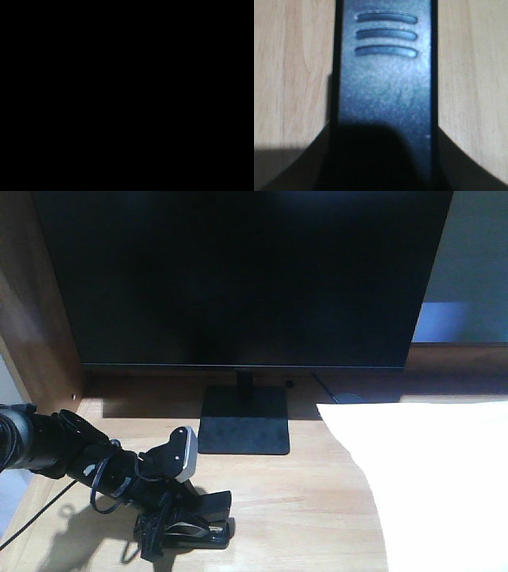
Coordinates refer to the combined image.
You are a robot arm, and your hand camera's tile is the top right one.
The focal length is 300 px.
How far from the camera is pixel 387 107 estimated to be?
0.263 ft

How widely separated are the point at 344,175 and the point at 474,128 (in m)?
0.110

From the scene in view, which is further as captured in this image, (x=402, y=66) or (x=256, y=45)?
(x=256, y=45)

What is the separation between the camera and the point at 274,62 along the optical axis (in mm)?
176

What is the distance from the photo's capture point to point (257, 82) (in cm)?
17.3

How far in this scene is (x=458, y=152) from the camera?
0.089 meters

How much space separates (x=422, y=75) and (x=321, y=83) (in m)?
0.102

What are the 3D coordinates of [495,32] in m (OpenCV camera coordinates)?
(0.072, -0.039, 0.185)

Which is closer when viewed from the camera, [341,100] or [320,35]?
[341,100]

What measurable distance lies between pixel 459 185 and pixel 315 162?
0.120 feet

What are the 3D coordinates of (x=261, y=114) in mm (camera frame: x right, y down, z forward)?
(-67, 10, 168)

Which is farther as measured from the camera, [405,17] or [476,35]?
[476,35]

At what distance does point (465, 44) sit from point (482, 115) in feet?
0.143

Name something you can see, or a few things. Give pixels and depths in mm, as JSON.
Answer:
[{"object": "desk", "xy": [255, 53], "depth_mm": 178}]

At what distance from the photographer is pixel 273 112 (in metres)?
0.168

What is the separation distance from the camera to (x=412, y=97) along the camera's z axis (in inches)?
3.18

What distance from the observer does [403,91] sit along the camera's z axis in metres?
0.081

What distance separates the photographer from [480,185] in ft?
0.234
